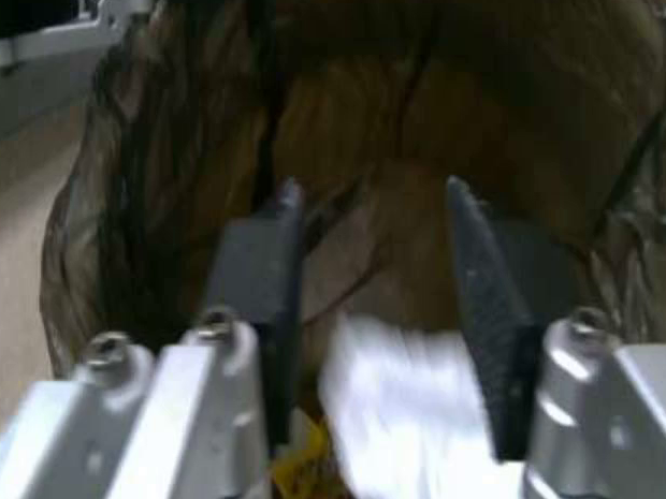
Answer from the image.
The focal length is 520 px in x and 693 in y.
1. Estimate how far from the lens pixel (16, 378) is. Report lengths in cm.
about 62.6 cm
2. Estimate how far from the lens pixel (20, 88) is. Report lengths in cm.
about 80.3 cm
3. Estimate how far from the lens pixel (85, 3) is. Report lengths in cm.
about 17.7 cm
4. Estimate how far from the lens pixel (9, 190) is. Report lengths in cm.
about 76.3 cm
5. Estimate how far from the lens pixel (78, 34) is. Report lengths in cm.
about 17.7 cm
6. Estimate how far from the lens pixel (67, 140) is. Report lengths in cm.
about 79.2 cm
